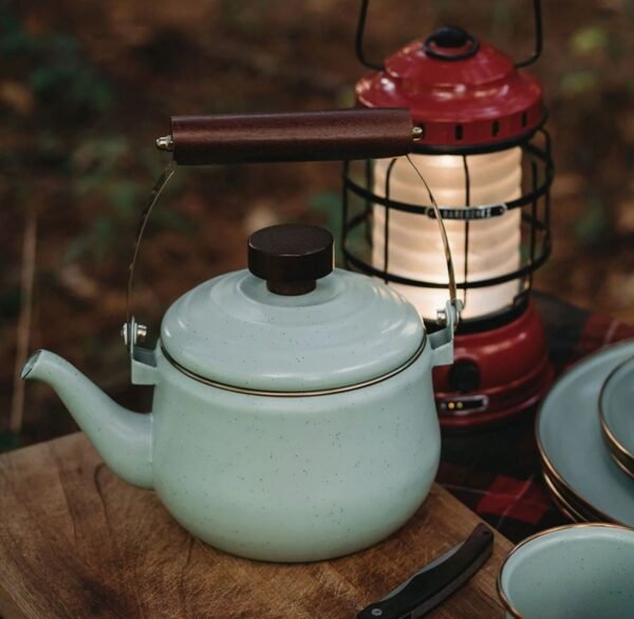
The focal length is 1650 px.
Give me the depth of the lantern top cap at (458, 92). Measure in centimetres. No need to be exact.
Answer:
about 101 cm
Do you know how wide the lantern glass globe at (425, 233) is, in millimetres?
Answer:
about 96 mm
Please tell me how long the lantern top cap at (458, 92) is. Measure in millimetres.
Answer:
about 115 mm
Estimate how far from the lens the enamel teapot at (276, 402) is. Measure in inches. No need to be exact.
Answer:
about 34 in
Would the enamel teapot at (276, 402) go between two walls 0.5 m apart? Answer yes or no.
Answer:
yes
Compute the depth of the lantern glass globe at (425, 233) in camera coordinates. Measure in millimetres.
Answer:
about 1052 mm
